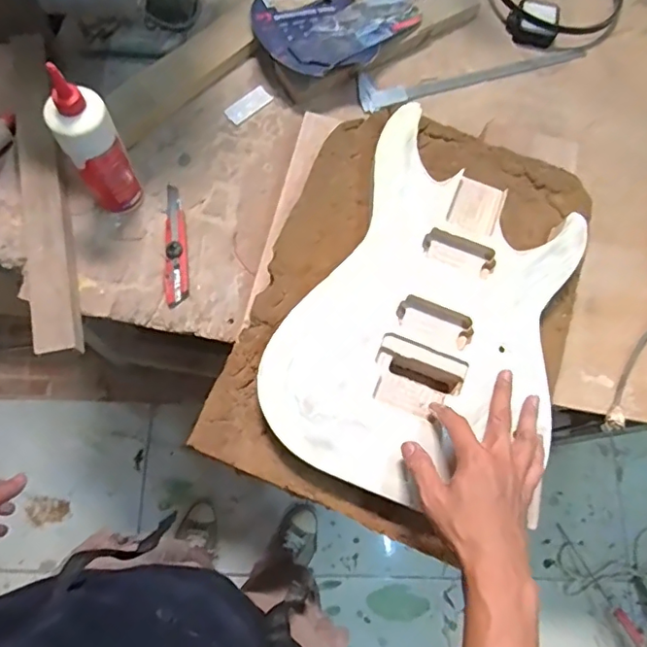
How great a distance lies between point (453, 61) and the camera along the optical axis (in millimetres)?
870

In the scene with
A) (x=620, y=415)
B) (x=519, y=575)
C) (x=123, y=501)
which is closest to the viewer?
(x=519, y=575)

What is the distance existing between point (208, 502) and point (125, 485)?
0.686ft

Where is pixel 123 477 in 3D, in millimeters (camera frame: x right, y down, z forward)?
(-483, 372, 1319)

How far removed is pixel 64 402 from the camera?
135.2 centimetres

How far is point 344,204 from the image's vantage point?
66.7cm

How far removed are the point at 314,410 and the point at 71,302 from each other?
363 mm

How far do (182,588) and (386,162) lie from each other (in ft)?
1.58

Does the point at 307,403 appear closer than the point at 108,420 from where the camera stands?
Yes

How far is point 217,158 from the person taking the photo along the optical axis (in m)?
0.80

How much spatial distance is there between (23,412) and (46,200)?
822mm

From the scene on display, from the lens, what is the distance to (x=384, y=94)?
0.84 meters

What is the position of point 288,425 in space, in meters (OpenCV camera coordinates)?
(-0.036, 0.103, 0.548)

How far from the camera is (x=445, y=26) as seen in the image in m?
0.87

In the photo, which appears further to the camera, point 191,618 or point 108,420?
point 108,420

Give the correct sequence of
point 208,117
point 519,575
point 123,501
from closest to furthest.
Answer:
point 519,575 → point 208,117 → point 123,501

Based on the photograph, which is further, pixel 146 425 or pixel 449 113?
pixel 146 425

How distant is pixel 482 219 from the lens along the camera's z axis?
25.01 inches

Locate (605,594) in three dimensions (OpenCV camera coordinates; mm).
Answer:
(663, 636, 1282)

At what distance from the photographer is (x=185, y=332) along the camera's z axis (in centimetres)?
72.3

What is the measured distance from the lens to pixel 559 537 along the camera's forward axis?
132.8cm

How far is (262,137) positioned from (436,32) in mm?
332

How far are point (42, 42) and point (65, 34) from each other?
0.118ft
